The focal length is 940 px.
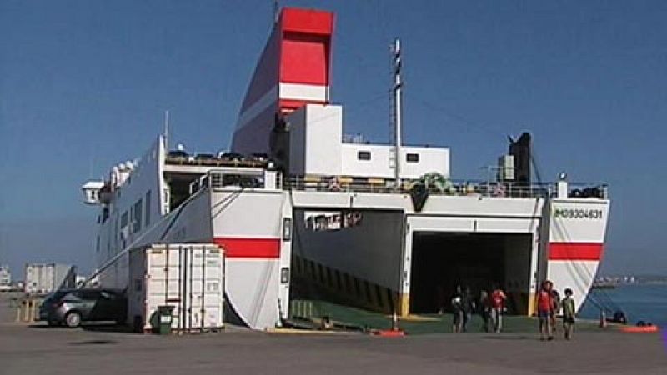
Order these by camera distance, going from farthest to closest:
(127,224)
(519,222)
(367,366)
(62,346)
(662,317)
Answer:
(662,317)
(127,224)
(519,222)
(62,346)
(367,366)

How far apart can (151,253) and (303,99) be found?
16.9 meters

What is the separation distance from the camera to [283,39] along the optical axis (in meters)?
41.3

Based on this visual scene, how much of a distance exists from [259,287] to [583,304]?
37.9ft

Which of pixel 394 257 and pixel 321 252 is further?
pixel 321 252

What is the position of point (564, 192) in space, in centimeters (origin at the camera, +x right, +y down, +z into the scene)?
(776, 18, 3158)

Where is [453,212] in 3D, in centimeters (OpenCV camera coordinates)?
(392, 81, 3075)

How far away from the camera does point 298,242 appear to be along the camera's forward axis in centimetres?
4000

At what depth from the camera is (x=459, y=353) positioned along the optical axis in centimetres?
1831

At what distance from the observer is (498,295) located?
26.5 meters

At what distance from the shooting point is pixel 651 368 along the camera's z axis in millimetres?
15375

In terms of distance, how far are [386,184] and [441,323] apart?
7668 millimetres

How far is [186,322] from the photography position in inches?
1011

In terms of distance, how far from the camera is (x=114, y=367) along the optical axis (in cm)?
1540

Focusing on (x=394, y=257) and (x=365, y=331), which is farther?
(x=394, y=257)

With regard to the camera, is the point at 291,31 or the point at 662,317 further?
the point at 662,317

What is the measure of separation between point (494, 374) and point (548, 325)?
947cm

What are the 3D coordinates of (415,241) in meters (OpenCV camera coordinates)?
(3.25, 2.13, 37.06)

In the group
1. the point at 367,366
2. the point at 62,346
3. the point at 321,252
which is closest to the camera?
the point at 367,366

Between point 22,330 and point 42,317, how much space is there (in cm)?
225

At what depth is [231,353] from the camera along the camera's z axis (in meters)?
18.3

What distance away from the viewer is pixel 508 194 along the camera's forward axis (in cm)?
3231

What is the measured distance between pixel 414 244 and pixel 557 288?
818cm
